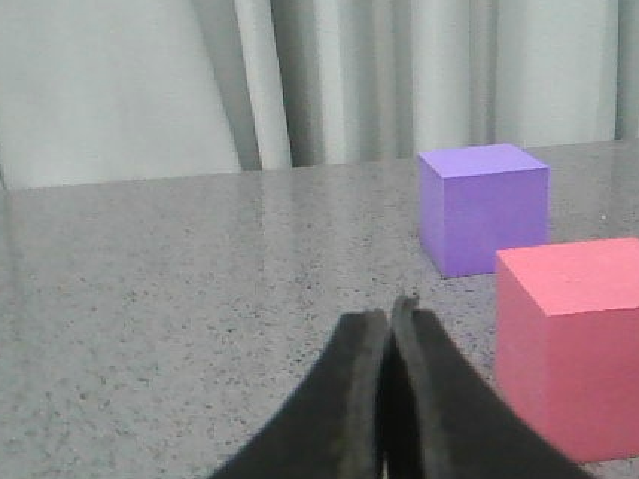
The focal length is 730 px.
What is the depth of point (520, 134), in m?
0.69
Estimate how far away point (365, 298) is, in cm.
38.7
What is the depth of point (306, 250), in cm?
46.0
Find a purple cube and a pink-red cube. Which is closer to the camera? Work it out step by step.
Purple cube: pixel (484, 194), depth ≈ 39.7 cm
Pink-red cube: pixel (603, 328), depth ≈ 24.2 cm
Compare the depths: 24.2 < 39.7
Closer to the camera: pink-red cube
